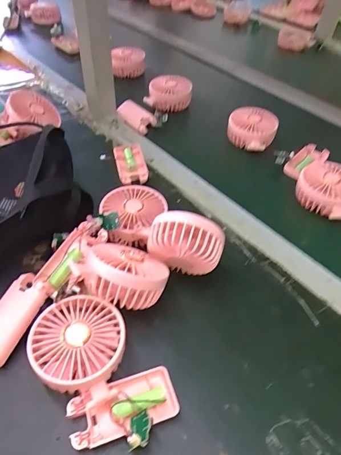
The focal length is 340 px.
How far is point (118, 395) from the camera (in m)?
0.283
